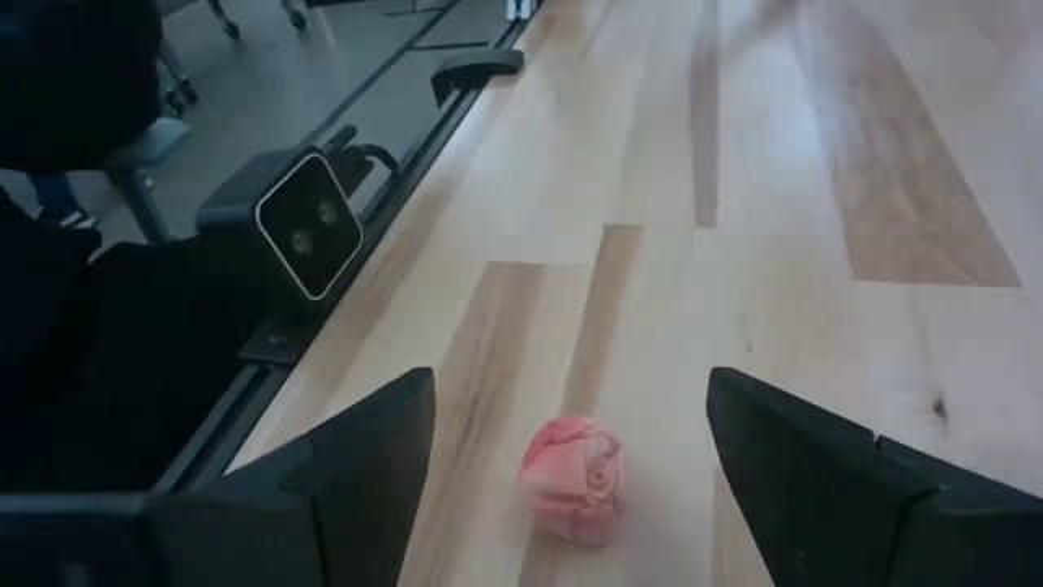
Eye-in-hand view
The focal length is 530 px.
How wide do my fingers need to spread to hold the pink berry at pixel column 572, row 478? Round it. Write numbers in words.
Two centimetres
